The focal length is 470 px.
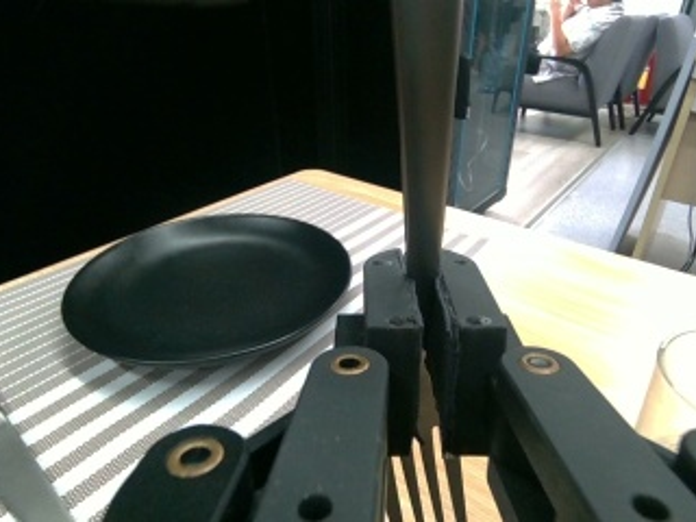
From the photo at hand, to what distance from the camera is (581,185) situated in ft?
7.84

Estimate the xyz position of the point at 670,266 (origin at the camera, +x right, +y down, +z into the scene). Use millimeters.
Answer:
(1137, 19, 1586)

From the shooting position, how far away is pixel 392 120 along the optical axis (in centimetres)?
146.2

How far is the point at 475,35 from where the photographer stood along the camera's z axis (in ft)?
4.74

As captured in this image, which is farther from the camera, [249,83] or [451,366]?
[249,83]

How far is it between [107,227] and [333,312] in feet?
3.27

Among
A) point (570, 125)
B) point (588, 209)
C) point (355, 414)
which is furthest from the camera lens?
point (570, 125)

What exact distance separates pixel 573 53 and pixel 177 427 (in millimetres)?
3302

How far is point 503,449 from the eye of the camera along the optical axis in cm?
7.3

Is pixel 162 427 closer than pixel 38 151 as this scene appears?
Yes

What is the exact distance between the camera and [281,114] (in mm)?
1496

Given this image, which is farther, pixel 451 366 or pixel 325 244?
pixel 325 244

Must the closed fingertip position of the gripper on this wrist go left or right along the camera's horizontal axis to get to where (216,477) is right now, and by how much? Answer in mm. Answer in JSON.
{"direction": "left", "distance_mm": 30}

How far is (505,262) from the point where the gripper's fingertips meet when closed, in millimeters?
351

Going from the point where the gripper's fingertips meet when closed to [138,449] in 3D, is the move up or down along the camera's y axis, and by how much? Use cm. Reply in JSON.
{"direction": "down", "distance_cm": 9.8}

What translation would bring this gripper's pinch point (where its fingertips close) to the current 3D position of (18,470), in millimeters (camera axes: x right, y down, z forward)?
(-188, 104, 146)

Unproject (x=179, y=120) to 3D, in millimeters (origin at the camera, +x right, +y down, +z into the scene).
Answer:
(-430, -360, 1236)

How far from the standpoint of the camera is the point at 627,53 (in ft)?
9.54

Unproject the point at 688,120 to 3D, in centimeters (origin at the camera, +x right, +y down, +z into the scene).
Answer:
(95.1, -39.2, 125.3)

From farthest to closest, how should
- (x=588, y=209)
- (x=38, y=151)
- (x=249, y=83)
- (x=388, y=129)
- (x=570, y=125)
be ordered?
(x=570, y=125) > (x=588, y=209) > (x=388, y=129) > (x=249, y=83) > (x=38, y=151)

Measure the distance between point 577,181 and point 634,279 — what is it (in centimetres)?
228.7

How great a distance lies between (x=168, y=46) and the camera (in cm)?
115.4

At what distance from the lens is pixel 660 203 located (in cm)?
139.2

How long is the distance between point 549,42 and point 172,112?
105.93 inches

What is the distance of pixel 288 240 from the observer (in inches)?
17.40

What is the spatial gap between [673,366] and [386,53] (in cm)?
134.0

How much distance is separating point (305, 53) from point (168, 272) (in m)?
1.16
